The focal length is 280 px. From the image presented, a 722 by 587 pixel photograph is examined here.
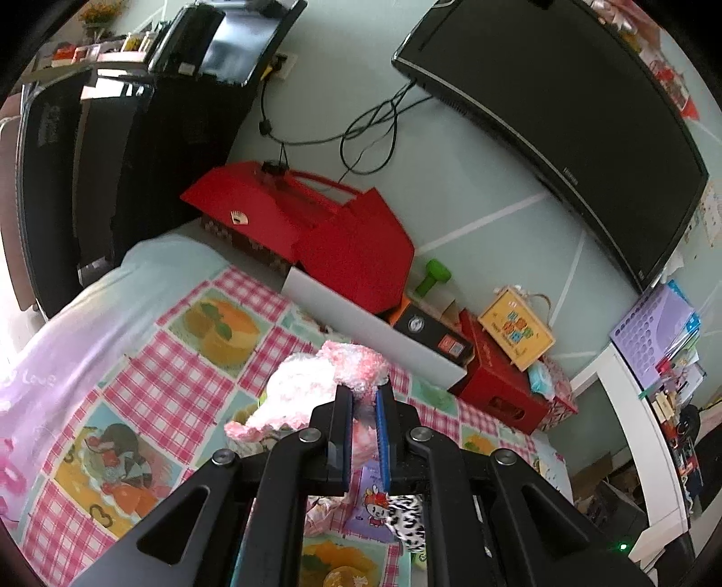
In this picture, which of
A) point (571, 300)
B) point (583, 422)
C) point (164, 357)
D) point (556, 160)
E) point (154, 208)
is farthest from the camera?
point (583, 422)

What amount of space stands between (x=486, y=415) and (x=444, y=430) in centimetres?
15.6

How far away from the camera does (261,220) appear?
496 millimetres

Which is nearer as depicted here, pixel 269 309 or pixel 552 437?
pixel 269 309

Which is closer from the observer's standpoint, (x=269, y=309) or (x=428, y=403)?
(x=269, y=309)

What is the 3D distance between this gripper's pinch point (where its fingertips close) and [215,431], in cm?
21.6

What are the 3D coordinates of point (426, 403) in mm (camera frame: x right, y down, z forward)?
(114, 159, 445)

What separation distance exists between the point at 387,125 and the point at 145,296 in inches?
24.57

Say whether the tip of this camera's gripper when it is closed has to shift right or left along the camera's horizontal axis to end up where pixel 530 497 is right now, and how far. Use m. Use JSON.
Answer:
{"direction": "right", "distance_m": 0.043}

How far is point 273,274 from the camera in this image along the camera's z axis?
609 mm

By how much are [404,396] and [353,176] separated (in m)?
0.536

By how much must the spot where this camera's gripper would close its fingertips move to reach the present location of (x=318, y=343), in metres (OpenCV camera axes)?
(-0.062, 0.016, 0.288)

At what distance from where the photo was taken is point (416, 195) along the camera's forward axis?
65.0 cm

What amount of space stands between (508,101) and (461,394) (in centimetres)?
63.5

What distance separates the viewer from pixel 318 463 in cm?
7.0

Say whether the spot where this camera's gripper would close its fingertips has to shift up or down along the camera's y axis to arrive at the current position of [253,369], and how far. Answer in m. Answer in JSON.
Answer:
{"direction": "down", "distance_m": 0.040}

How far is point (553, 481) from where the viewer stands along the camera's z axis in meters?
0.443

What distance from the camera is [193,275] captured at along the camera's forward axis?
370 mm

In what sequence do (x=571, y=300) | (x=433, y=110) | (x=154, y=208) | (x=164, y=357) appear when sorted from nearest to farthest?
1. (x=164, y=357)
2. (x=154, y=208)
3. (x=433, y=110)
4. (x=571, y=300)

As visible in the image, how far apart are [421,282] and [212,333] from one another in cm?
55.6

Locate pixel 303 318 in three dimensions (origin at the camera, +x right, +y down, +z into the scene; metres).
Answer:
(-0.091, 0.012, 0.439)

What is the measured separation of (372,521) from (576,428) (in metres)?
1.300

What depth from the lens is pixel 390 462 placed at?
6.8cm

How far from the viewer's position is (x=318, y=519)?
0.706ft

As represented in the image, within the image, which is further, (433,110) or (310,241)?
(433,110)

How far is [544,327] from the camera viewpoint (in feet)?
1.922

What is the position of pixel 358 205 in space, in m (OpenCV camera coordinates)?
(-0.002, -0.221, 0.552)
